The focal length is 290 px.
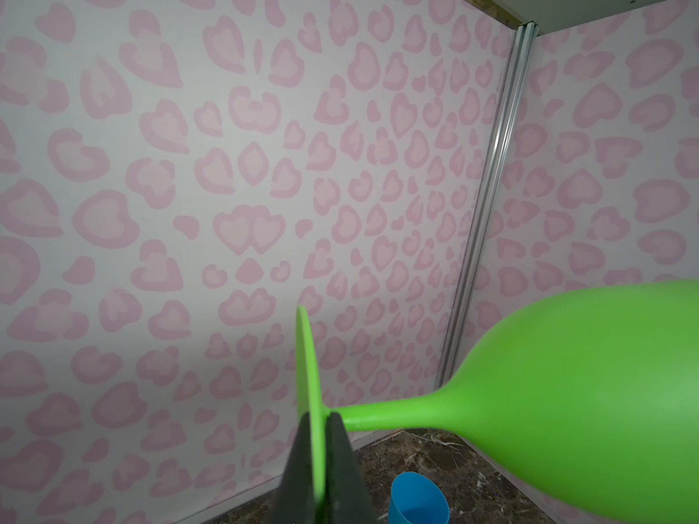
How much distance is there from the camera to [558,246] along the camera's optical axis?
694 millimetres

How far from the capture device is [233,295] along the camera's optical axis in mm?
480

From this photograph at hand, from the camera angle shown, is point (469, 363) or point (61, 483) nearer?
point (469, 363)

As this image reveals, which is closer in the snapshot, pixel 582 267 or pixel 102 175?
pixel 102 175

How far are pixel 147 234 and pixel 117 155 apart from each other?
0.326 feet

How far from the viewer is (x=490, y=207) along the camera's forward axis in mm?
790

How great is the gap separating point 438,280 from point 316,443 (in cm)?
76.5

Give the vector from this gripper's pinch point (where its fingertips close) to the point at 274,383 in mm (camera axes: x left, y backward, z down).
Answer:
(142, -474, 175)

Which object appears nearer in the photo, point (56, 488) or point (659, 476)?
point (659, 476)

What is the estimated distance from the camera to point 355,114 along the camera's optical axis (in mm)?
539

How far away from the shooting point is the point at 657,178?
575 millimetres

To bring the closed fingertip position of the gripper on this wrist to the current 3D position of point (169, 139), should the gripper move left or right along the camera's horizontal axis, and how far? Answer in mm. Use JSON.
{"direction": "left", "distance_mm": 236}

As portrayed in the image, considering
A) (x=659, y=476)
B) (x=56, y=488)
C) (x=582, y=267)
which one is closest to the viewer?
(x=659, y=476)

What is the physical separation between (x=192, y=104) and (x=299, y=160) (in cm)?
17.6

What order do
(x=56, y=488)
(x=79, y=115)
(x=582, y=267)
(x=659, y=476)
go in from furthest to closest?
(x=582, y=267), (x=56, y=488), (x=79, y=115), (x=659, y=476)

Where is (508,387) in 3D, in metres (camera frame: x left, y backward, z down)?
(-0.050, -0.100, 0.038)

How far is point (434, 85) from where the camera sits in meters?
0.621

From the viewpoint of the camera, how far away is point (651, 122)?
0.576 metres

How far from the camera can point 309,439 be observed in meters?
0.079

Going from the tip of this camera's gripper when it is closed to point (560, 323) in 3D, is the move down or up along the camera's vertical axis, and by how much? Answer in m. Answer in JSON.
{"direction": "up", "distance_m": 0.030}

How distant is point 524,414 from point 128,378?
51.0 centimetres

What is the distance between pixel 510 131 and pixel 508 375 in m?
0.788

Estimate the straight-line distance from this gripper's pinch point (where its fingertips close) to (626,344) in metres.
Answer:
0.096

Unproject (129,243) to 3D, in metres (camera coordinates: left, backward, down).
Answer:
(0.302, -0.373, -0.024)

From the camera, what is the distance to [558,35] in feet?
2.177

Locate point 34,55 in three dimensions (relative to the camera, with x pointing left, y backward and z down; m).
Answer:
(0.339, -0.281, -0.209)

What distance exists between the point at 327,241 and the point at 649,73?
2.074 ft
